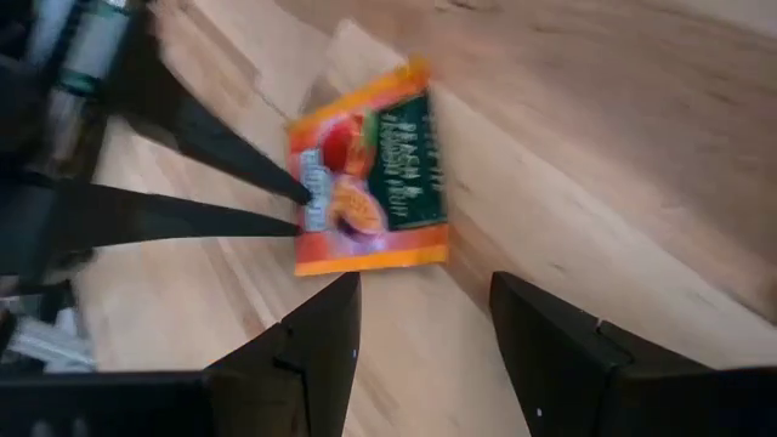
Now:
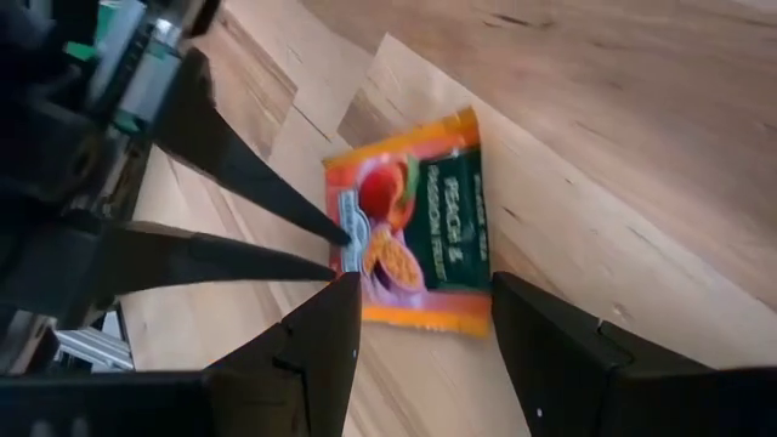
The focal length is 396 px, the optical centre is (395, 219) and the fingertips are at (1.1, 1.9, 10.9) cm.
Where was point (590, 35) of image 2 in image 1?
[531, 20]
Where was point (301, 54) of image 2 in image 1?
[261, 38]
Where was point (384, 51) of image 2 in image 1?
[340, 33]
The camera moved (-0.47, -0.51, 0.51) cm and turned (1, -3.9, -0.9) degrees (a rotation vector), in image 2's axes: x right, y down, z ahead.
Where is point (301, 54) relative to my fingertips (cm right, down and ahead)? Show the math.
In image 1: (261, 38)
Lens distortion: small
Without the rotation = (261, 38) rotated by (-1, 3.9, 0.9) degrees = (294, 48)
Disparity in x = 294 − 301 = -7 px, too small to triangulate
Depth by eye ≈ 18.1 cm
Right of the camera = (x − centre x) × depth ÷ focal length = (301 − 395) × 18.1 ÷ 396 = -4.3 cm
Down from the camera = (y − centre y) × depth ÷ focal length = (54 − 219) × 18.1 ÷ 396 = -7.5 cm
Offset = (right, down, depth) − fingertips = (-4.3, -7.5, 18.1) − (1.1, 1.9, 10.9) = (-5.4, -9.4, 7.2) cm
Is that point where the fingertips would close? no
